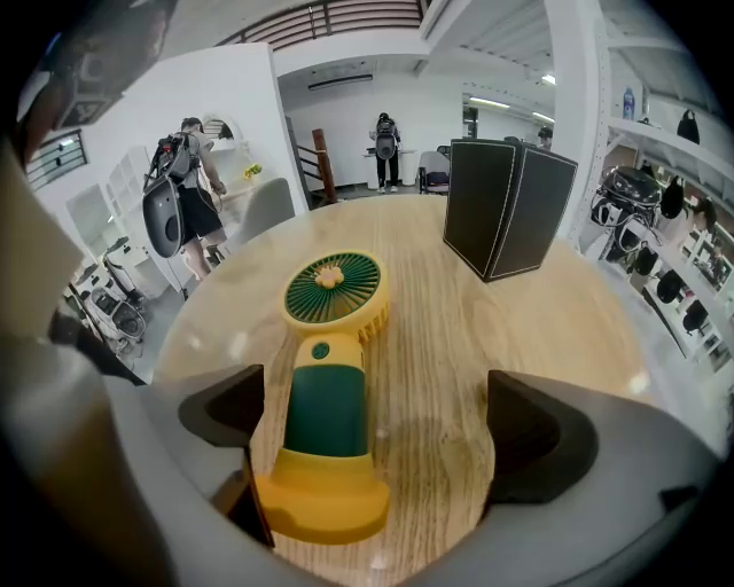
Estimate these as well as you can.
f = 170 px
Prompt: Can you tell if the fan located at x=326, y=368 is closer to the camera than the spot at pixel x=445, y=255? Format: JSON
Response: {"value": true}

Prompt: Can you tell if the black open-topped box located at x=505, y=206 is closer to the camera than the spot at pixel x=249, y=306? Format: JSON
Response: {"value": true}

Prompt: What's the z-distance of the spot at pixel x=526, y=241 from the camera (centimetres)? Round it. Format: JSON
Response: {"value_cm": 12}

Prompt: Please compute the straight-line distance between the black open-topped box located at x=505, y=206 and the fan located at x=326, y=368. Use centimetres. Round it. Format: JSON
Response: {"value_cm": 16}

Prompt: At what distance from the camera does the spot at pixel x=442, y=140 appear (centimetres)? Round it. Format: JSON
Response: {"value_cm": 298}

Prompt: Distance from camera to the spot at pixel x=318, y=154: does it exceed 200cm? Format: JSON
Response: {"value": true}

